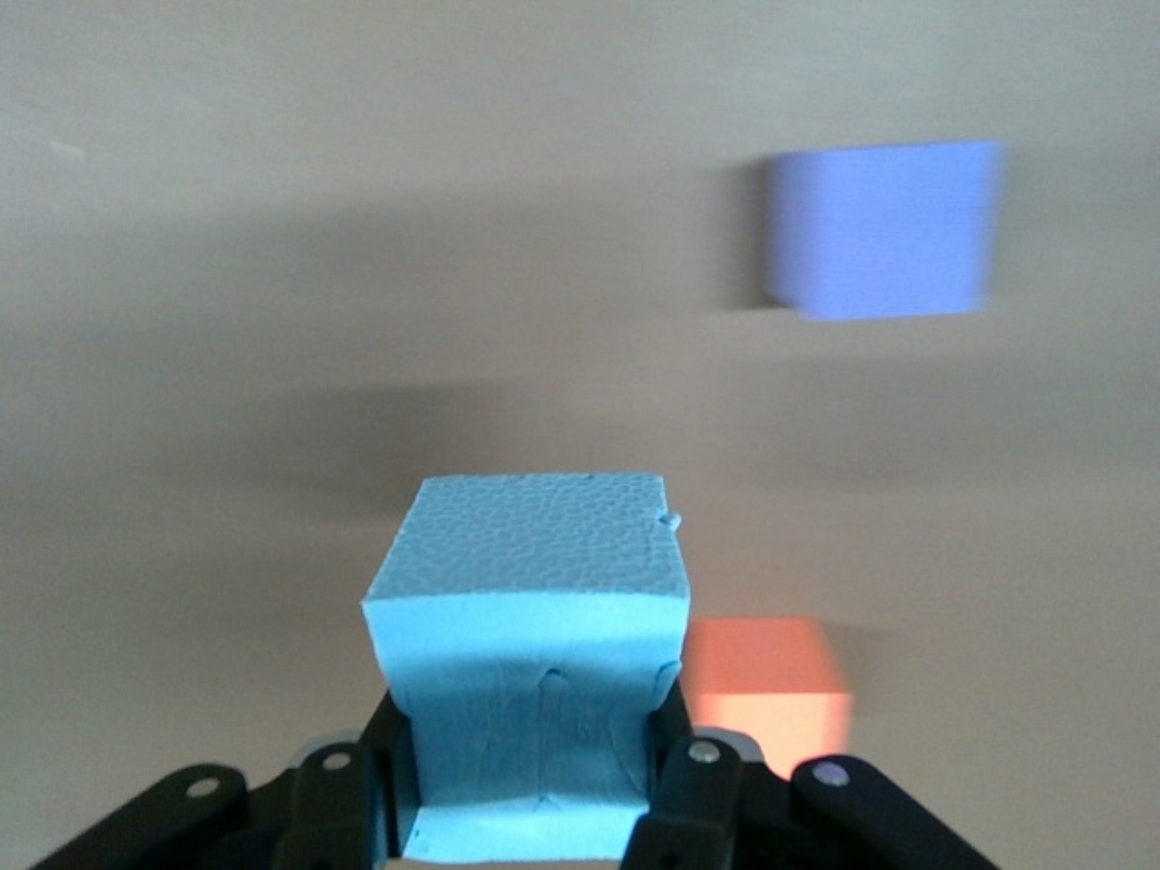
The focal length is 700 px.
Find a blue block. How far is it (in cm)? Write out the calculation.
Pixel: (879, 231)
Opposite edges: (881, 148), (891, 316)
Size in the image = sqrt((891 - 881)^2 + (316 - 148)^2) = 168 px
Actual size ≈ 6.0 cm
Depth = focal length * actual size / size in the image = 700 * 6.0 / 168 = 25.0 cm
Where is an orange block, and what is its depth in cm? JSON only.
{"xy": [758, 678], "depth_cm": 35.2}
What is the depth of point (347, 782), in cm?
10.9
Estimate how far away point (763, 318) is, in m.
0.32
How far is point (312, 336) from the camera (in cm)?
33.6
